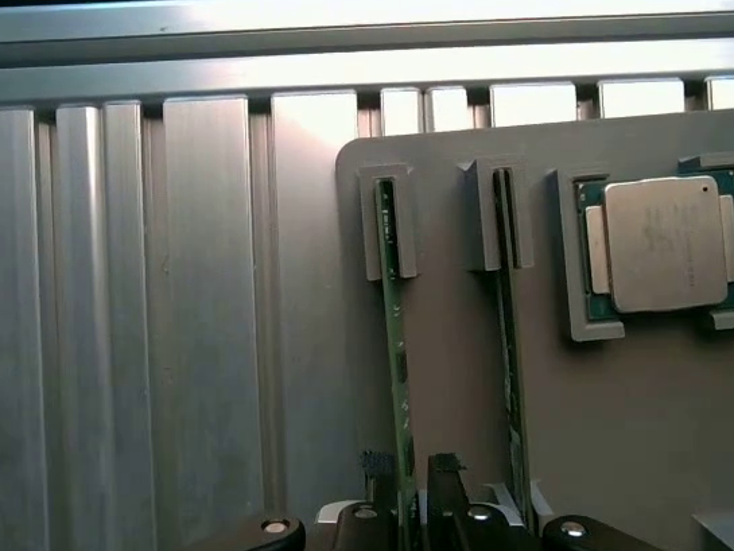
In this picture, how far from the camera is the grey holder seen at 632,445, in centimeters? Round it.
Approximately 18 cm.
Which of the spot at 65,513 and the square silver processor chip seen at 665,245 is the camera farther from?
the spot at 65,513
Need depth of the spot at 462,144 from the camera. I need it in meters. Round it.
Maybe 0.18 m.
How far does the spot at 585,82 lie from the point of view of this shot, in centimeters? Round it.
Depth: 19 cm.
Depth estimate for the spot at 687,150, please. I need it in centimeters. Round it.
18 cm or so.
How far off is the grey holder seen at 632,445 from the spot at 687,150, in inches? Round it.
roughly 4 in
